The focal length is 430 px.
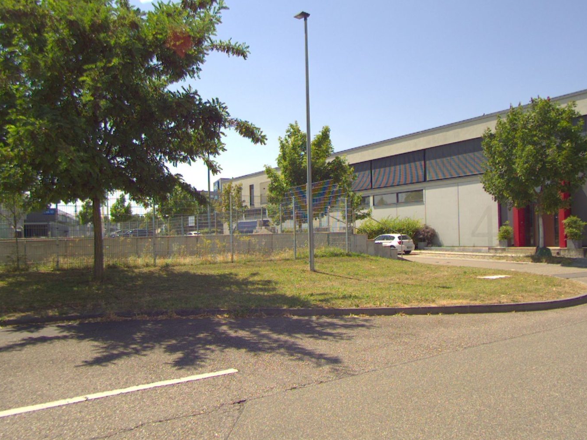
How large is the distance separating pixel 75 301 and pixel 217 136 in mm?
5069

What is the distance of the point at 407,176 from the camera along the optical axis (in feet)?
122

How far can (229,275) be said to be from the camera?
34.3ft

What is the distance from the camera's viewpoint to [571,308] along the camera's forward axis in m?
8.92

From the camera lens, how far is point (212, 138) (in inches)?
401

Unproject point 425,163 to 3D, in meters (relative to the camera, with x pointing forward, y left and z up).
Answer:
(35.83, -10.63, 4.38)

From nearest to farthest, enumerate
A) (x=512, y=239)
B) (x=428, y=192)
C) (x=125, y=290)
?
1. (x=125, y=290)
2. (x=512, y=239)
3. (x=428, y=192)

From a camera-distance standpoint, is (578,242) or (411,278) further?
(578,242)

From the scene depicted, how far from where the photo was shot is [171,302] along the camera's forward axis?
745 cm

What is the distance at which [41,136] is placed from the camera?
6.66 m

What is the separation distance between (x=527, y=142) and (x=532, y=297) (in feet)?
59.3

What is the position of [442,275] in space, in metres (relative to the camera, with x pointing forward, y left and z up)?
(12.43, -4.15, -1.51)

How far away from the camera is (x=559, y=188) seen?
81.7 feet

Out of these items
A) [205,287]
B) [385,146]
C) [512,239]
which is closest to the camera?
[205,287]

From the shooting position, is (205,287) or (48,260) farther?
(48,260)

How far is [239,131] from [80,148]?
3505 mm

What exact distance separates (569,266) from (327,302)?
55.2 feet

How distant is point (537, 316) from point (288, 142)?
46.8 feet

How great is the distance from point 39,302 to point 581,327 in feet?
28.7

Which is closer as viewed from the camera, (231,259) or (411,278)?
(411,278)

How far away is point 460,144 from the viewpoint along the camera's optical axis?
33611 mm

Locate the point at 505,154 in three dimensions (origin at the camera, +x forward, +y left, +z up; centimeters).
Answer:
(2487, -1165, 344)

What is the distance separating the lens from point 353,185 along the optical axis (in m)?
42.3
